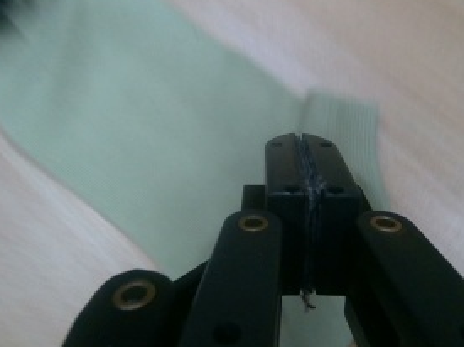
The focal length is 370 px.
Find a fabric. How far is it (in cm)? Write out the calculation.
Pixel: (140, 112)
Endpoints: (116, 226), (212, 40)
Apparent size = √((212 − 116)² + (226 − 40)²) = 209 px
Actual size ≈ 8.2 cm
Distance = focal length × actual size / apparent size = 370 × 8.2 / 209 = 14.5 cm
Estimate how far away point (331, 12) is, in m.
0.16
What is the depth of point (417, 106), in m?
0.15
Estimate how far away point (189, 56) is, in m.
0.15
